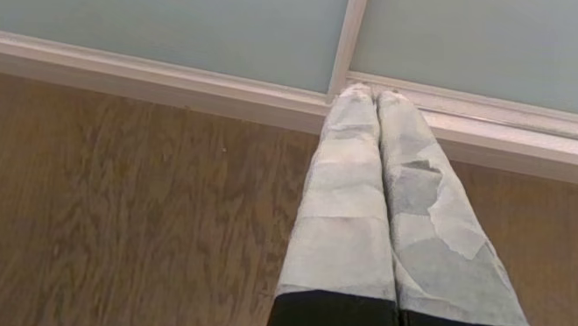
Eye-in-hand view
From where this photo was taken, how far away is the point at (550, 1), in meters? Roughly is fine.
Somewhere near 0.50 m.
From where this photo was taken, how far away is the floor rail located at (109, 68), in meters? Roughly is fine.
Somewhere near 0.76 m.
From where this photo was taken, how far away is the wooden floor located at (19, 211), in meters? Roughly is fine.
Somewhere near 0.74 m.
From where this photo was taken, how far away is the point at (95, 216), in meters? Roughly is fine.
Somewhere near 0.74 m.
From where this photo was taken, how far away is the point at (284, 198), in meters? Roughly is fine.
Somewhere near 0.76 m.
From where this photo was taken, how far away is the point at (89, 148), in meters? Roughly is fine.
Somewhere near 0.78 m.
